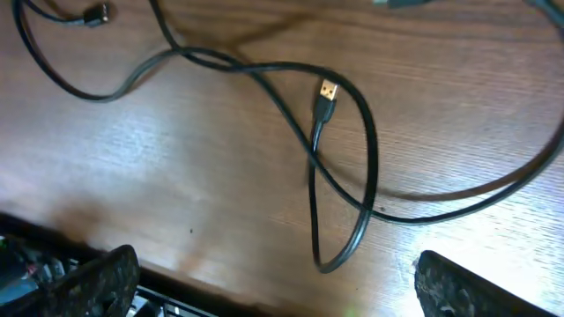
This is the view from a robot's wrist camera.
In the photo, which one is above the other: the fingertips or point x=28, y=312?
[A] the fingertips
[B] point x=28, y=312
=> A
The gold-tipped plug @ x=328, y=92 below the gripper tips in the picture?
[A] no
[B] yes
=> A
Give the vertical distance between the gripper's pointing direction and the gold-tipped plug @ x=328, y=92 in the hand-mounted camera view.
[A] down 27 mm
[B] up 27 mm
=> B
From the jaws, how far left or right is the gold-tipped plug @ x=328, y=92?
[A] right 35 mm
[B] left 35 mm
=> A
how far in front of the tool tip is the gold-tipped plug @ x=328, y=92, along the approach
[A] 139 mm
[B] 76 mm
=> A
